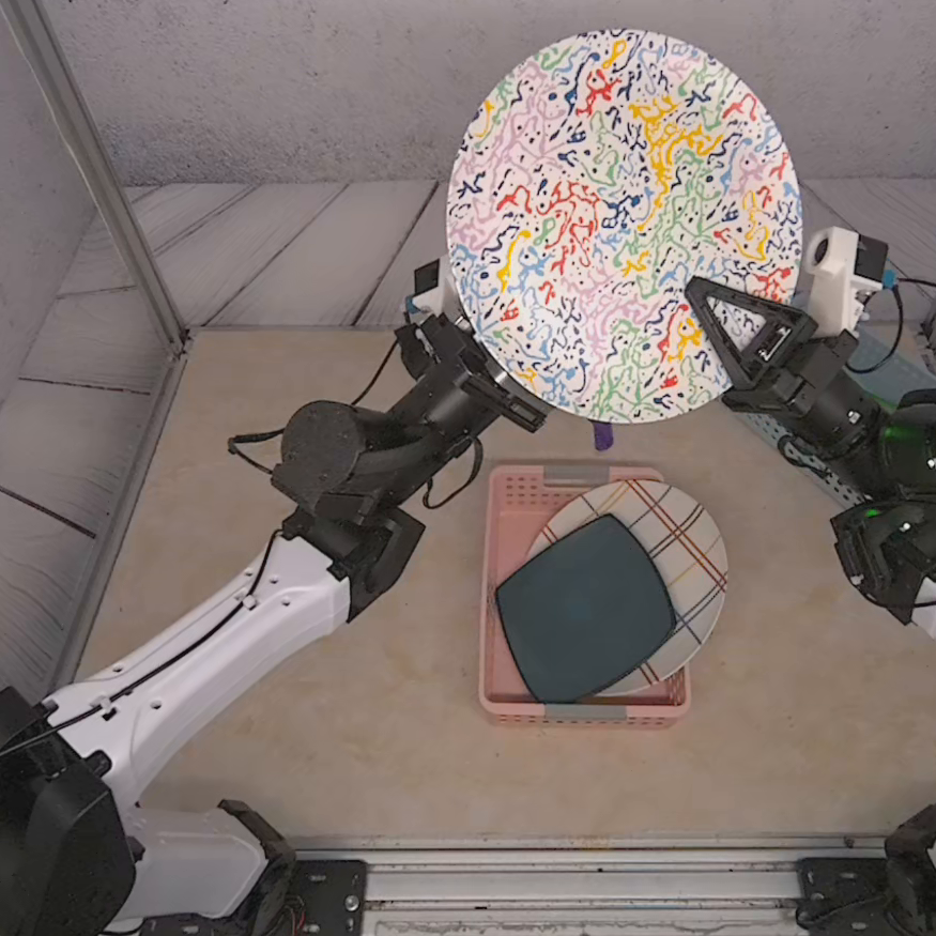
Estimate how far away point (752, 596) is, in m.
0.957
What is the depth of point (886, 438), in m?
0.521
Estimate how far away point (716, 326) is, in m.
0.546
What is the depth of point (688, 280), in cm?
54.9
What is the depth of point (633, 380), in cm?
54.2
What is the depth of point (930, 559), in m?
0.536
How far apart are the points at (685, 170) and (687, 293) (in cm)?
8.2
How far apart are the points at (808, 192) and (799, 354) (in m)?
0.619
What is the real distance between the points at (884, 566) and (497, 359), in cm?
30.1
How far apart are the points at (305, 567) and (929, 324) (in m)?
1.087
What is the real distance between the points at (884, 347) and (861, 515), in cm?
61.5
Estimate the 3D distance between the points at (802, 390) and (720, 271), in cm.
10.1
